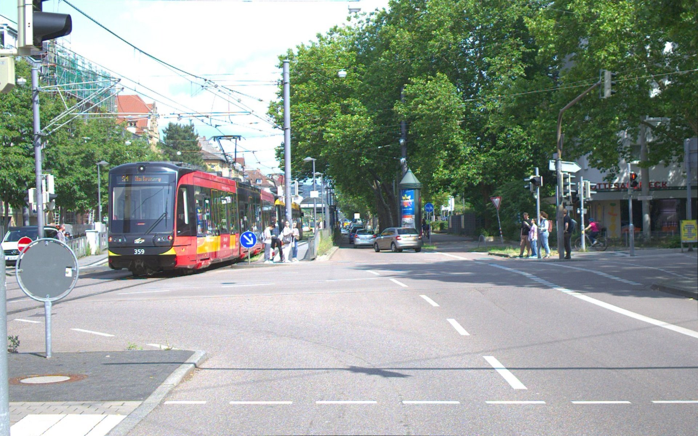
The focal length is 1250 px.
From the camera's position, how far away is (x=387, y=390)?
11.2 meters

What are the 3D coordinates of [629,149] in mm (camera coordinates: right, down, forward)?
(16210, -3657, 71487)

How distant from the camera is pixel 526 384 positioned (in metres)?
11.6

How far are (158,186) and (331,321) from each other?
1921 cm

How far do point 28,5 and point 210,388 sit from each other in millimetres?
4315

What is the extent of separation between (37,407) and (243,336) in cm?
714

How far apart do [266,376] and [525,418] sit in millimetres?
3398

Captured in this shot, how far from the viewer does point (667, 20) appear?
29.0m

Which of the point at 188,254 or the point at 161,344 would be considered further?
the point at 188,254

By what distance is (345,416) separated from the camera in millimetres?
9700

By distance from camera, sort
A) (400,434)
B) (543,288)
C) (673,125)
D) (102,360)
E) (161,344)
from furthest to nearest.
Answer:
(673,125) → (543,288) → (161,344) → (102,360) → (400,434)

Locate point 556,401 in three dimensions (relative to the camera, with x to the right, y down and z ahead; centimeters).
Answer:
(177, 158, 1052)

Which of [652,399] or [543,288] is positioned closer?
[652,399]

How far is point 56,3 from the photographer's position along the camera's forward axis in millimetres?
8314

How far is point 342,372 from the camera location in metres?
12.5

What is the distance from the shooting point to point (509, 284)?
2956cm

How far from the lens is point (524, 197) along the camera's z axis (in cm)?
7885

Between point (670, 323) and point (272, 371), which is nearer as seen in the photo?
point (272, 371)

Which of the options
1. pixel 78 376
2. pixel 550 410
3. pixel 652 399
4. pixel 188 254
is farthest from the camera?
pixel 188 254

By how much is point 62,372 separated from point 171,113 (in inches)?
1501

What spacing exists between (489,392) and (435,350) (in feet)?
13.3

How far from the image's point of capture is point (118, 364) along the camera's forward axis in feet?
41.9

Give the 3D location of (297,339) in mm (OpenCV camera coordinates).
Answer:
(-645, 1662, 16467)
